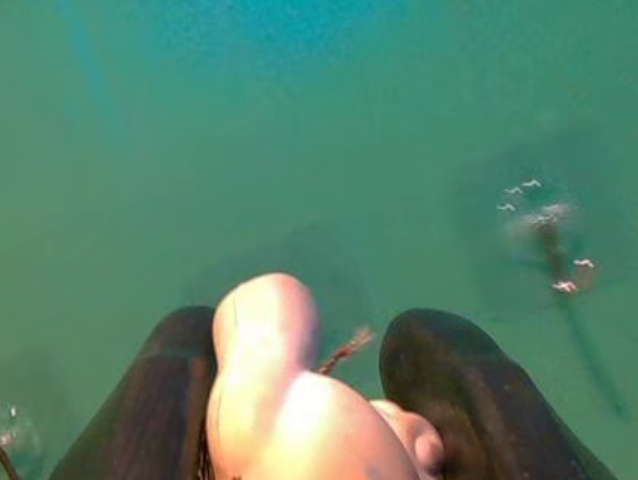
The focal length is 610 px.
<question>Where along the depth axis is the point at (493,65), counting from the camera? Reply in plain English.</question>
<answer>The distance from the camera to the point at (493,65) is 216 millimeters.</answer>
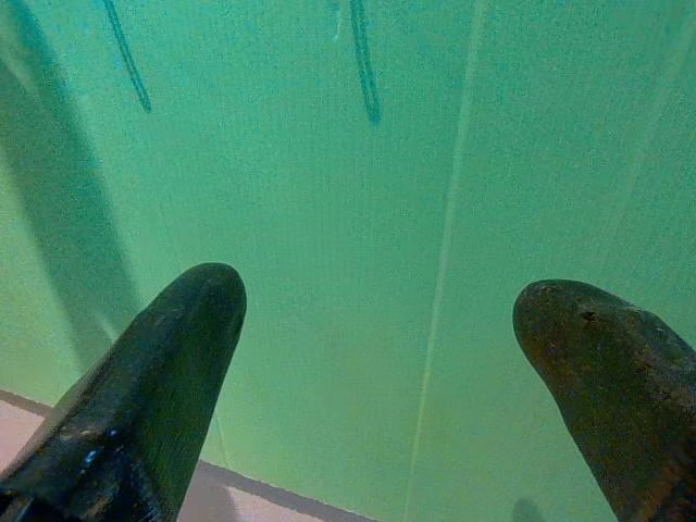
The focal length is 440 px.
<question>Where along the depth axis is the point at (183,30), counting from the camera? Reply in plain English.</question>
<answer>The distance from the camera to the point at (183,30) is 147 millimeters.</answer>
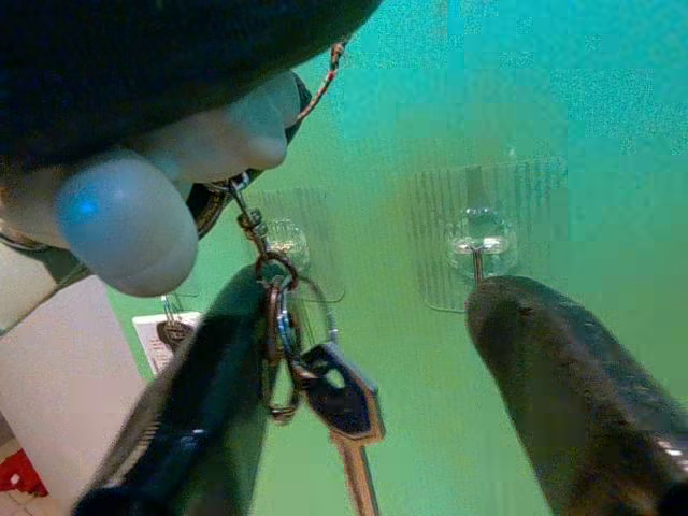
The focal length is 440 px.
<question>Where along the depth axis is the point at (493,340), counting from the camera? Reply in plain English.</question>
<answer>The distance from the camera to the point at (493,340) is 91 millimeters.</answer>
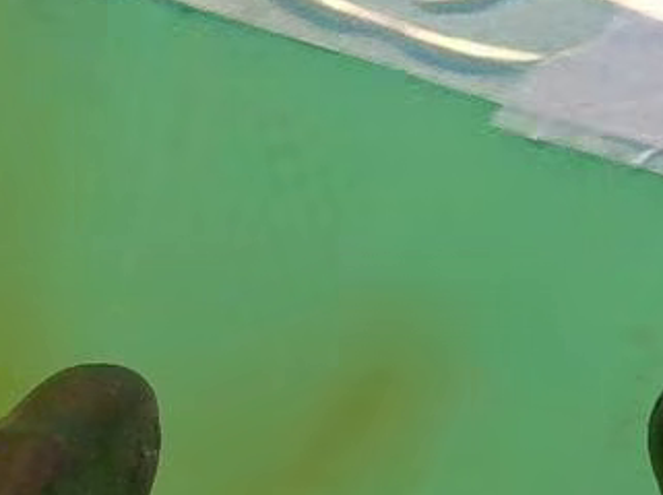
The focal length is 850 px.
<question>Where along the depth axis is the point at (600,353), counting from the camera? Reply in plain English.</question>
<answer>The distance from the camera to the point at (600,353) is 178 millimeters.</answer>
